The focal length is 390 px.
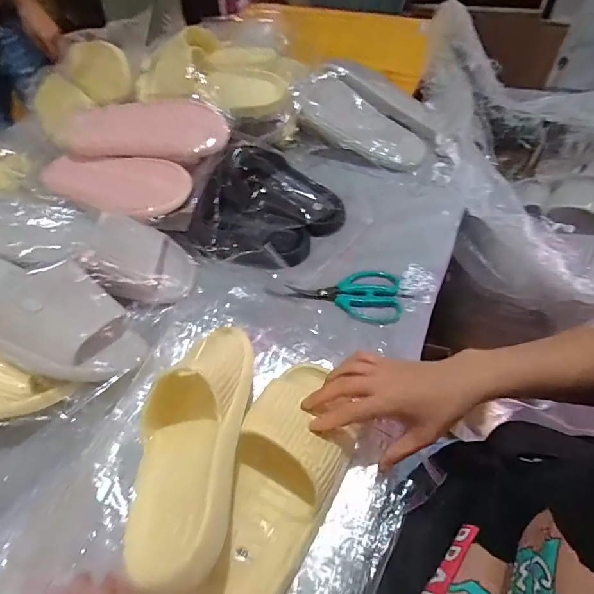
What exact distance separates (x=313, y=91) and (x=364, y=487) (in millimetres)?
667

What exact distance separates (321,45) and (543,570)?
1458 mm

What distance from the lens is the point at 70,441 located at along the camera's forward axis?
1.359ft

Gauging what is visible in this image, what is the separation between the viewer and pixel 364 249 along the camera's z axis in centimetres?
59.8

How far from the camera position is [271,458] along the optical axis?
1.233 feet

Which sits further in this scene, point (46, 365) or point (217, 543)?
point (46, 365)

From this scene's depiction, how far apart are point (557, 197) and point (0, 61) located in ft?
4.84

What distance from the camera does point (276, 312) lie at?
1.697 feet

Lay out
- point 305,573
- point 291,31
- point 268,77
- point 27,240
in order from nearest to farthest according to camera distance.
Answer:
point 305,573 < point 27,240 < point 268,77 < point 291,31

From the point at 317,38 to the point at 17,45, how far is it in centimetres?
87.4

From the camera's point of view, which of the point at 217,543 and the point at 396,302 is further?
the point at 396,302

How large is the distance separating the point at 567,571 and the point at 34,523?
0.43m

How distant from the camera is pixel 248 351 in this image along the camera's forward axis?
0.42m

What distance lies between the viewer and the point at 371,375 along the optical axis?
0.37 meters

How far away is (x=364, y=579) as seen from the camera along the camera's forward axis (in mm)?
335

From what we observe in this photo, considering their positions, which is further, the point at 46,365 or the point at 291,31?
the point at 291,31

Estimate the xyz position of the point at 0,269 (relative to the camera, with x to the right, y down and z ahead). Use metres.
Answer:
(-0.347, -0.033, 0.460)

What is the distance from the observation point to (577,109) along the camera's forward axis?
0.83 m

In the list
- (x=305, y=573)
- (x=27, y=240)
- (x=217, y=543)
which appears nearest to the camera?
(x=217, y=543)

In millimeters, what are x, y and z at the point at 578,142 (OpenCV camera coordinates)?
(632, -346, 881)

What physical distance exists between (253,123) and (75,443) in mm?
550

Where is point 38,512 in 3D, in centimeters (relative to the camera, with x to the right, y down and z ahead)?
(-24.6, 20.5, 37.4)

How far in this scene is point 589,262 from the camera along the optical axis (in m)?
0.66
